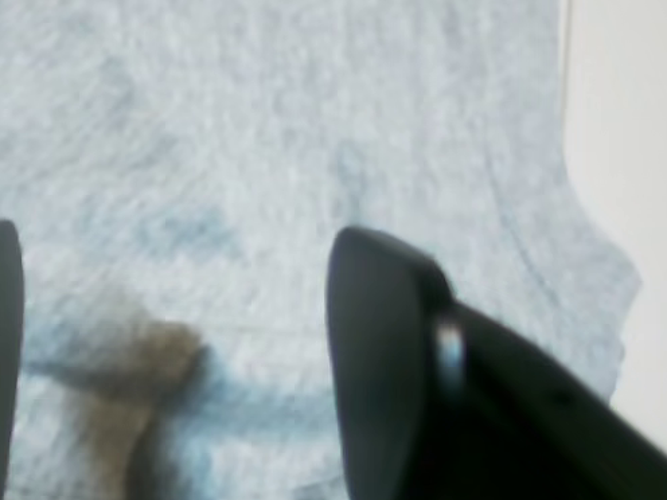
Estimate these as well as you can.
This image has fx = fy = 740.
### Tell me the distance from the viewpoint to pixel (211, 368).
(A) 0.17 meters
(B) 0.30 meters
A

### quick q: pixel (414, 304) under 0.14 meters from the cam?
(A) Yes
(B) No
A

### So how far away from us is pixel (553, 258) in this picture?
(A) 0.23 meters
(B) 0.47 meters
A

